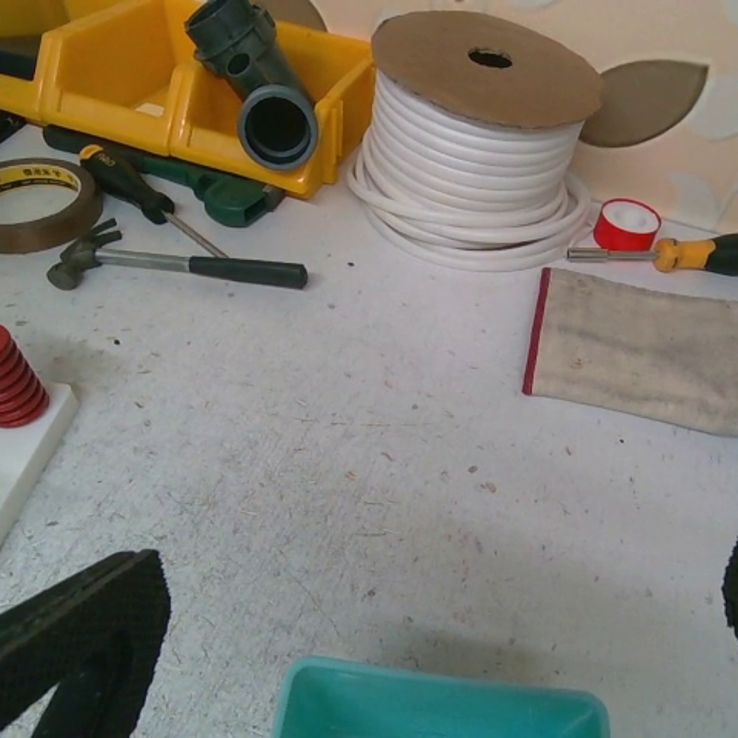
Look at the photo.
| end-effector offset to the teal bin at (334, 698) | Left 3.7 cm, down 13.2 cm, forward 6.6 cm |
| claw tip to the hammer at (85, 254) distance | 40.3 cm |
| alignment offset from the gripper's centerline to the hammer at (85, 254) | Left 24.2 cm, down 4.1 cm |
